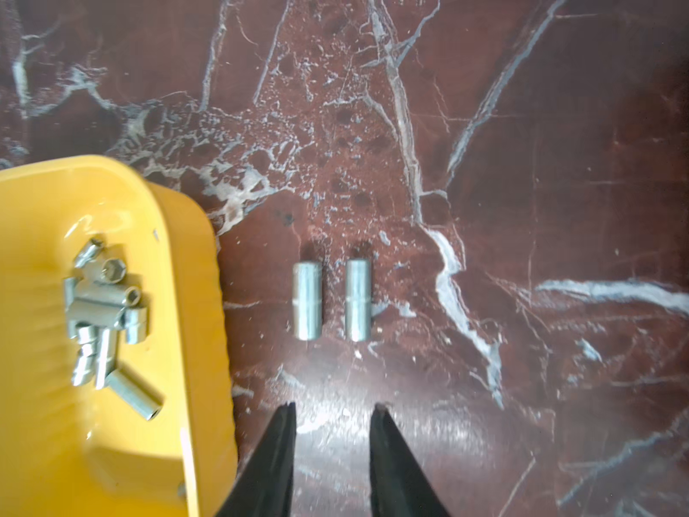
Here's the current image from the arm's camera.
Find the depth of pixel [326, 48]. ~19.1 cm
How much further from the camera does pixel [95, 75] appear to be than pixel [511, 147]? ~3.8 cm
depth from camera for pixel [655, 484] ~18.2 cm
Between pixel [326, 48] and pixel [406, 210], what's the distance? ~11.4 cm
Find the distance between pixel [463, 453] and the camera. ~19.7 cm
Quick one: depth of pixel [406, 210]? ~19.1 cm
